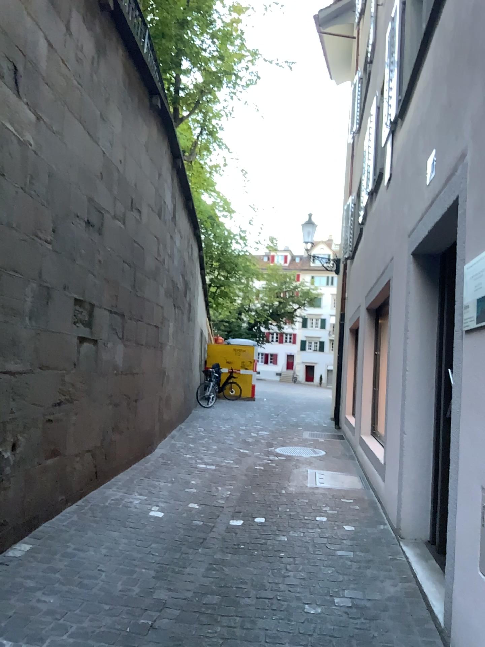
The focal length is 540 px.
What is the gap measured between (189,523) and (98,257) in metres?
2.40

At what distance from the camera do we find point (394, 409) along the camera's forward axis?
4375 millimetres

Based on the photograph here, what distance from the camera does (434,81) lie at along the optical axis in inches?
130

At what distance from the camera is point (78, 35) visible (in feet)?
14.0

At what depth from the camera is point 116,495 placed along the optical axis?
4.61 meters

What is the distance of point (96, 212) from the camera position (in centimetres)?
474

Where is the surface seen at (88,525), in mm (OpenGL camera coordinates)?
(-1069, -1461, -3773)

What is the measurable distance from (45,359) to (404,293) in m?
2.69

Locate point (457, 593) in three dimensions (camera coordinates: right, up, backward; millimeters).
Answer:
(879, -1130, -2201)

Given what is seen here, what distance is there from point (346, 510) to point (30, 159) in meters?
3.65

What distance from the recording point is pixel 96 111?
15.3 feet

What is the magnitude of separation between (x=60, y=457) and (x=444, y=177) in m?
3.24

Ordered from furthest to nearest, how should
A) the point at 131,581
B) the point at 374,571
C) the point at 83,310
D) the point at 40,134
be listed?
the point at 83,310 > the point at 40,134 > the point at 374,571 > the point at 131,581

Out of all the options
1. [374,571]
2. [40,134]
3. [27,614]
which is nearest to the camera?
[27,614]

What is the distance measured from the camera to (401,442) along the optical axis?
4.04m

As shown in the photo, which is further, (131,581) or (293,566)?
(293,566)

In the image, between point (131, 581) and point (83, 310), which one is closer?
point (131, 581)

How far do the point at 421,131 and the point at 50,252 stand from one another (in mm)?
2733

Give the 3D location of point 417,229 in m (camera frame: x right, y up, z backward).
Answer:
(1.16, 0.57, -3.56)

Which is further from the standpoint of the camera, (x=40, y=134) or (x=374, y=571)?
(x=40, y=134)

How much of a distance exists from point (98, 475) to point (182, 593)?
2251 mm

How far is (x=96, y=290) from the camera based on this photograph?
483cm

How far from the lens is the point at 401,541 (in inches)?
149
